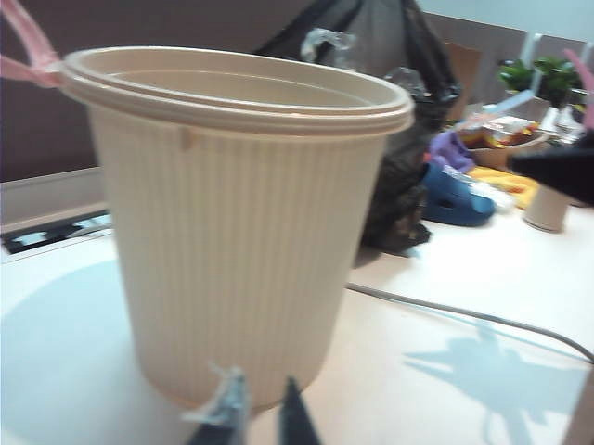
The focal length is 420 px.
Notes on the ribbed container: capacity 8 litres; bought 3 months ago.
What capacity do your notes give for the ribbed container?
The notes give its capacity as 8 litres.

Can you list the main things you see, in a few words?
Cream bin, black bag, blue shoe-like item, cable, green plant

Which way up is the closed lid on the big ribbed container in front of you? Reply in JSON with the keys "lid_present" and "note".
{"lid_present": false, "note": "The big ribbed container has no closed lid; its top is open."}

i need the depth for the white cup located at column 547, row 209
roughly 30.6 inches

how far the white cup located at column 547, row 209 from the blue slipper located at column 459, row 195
roughly 6.5 inches

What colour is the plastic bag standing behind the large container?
The plastic bag is black.

